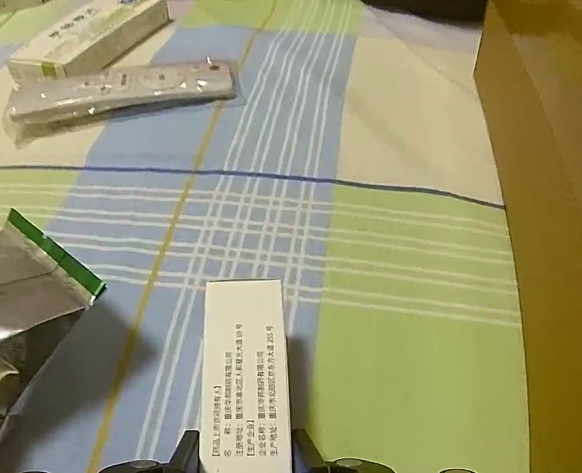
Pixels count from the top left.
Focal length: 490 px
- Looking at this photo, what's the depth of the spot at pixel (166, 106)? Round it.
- 30 centimeters
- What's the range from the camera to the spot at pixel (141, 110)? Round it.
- 30 centimeters
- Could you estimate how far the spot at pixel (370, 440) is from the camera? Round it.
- 17 centimeters
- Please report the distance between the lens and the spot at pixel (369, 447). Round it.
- 16 centimeters
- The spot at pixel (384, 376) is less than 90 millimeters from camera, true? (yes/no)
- No
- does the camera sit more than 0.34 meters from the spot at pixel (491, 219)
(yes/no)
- No
